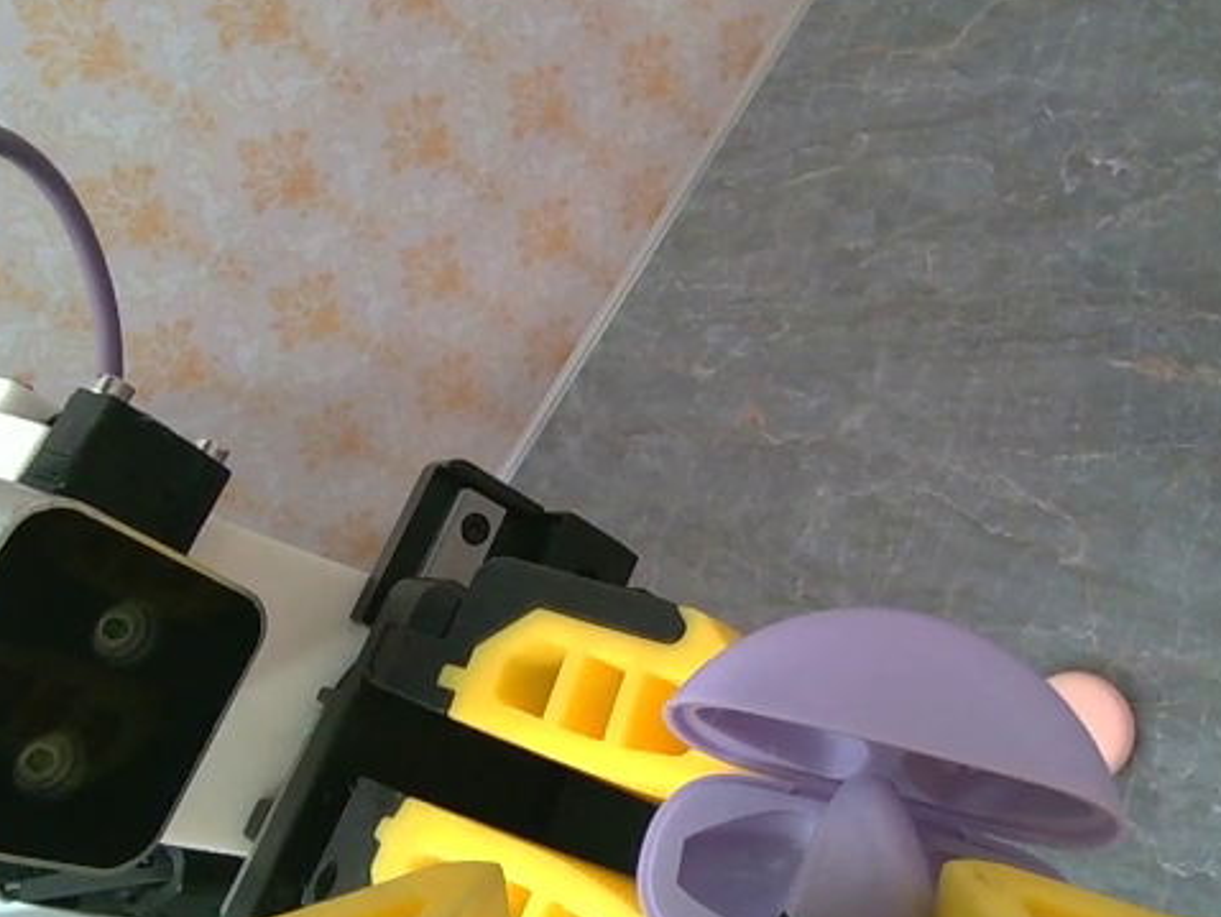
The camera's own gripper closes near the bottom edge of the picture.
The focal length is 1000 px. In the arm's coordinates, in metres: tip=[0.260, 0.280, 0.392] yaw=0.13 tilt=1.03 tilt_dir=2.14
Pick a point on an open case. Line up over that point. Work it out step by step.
Open case: pixel (759, 905)
Where the gripper would land: (781, 909)
Gap right in the picture ≈ -0.006 m
Gap up in the picture ≈ 0.001 m
Picture right, in the arm's axes = (cos(yaw), sin(yaw)) = (cos(0.13), sin(0.13)) = (0.992, 0.130)
Picture up, in the arm's axes = (-sin(yaw), cos(yaw)) = (-0.130, 0.992)
Move = gap right * picture right + gap up * picture up = -0.006 * (0.992, 0.130) + 0.001 * (-0.130, 0.992) = (-0.006, 0.000) m
New position = tip + move = (0.260, 0.280) + (-0.006, 0.000) = (0.254, 0.280) m
Length of the move = sqrt((-0.006)^2 + 0.000^2) = 0.006 m
Lined up already (within 0.02 m)? 0.006 < 0.02, so yes
